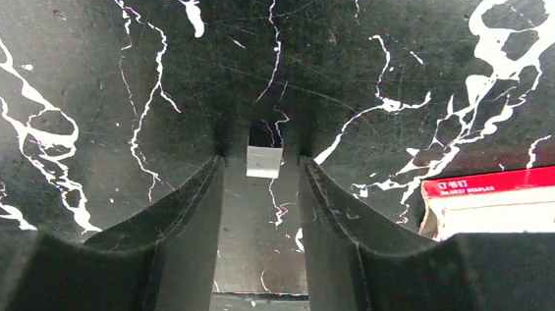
(1) What is the current distance between the fingertips and the white-and-red box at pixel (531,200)? I need it in m.
Solution: 0.102
